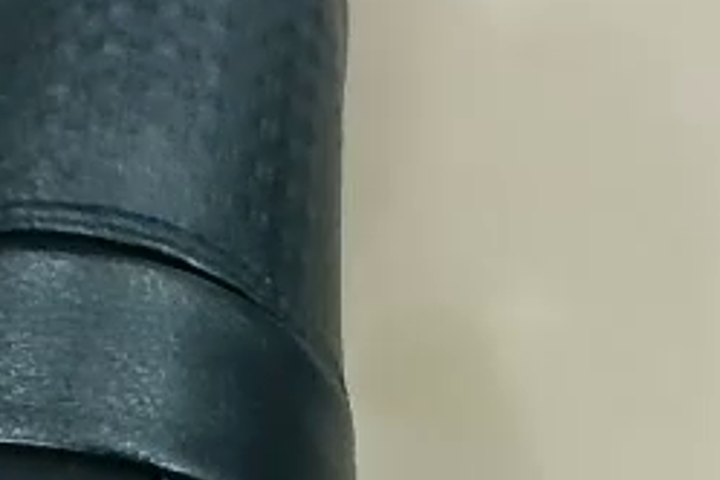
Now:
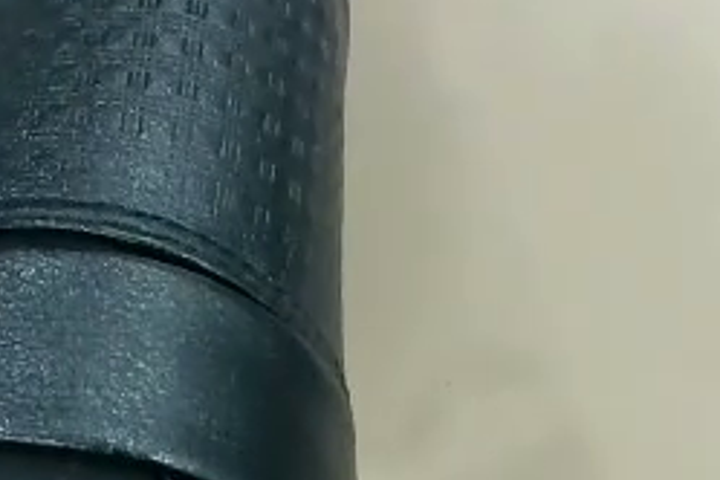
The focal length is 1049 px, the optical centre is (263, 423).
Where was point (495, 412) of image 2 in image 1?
[401, 367]
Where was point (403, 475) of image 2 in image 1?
hidden
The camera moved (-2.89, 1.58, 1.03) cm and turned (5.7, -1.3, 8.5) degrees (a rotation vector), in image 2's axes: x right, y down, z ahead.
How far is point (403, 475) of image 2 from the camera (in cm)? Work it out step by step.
In image 1: hidden, so can't triangulate
Estimated depth ≈ 43.2 cm
